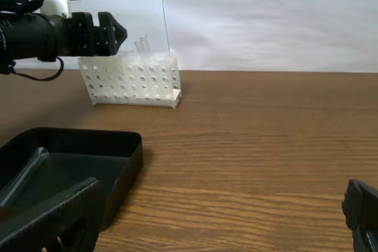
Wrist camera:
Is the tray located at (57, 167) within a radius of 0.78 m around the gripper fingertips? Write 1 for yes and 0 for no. 1
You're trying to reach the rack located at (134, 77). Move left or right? left
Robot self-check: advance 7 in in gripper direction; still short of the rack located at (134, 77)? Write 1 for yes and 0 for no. 1
